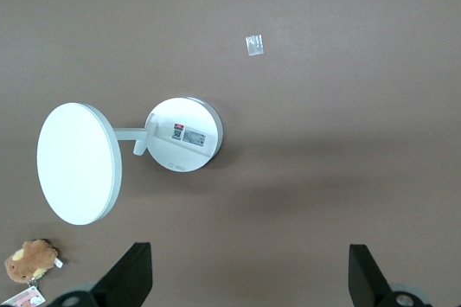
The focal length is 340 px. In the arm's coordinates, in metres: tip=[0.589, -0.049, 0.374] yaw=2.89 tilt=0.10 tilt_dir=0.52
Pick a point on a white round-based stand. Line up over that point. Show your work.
White round-based stand: pixel (78, 149)
Going straight down, the gripper lands at: (283, 125)
Error right in the picture ≈ -0.179 m
Error up in the picture ≈ 0.019 m (as if seen from straight overhead; perspective puts the point's pixel below the landing spot)
Picture right, in the arm's axes = (cos(yaw), sin(yaw)) = (cos(2.89), sin(2.89)) = (-0.969, 0.249)
Picture up, in the arm's axes = (-sin(yaw), cos(yaw)) = (-0.249, -0.969)
Move = error right × picture right + error up × picture up = -0.179 × (-0.969, 0.249) + 0.019 × (-0.249, -0.969) = (0.169, -0.063) m
New position = tip + move = (0.589, -0.049) + (0.169, -0.063) = (0.758, -0.112) m
Length of the move = √(0.169² + (-0.063)²) = 0.180 m
Lined up already (within 0.02 m)? 0.180 ≥ 0.02, so no
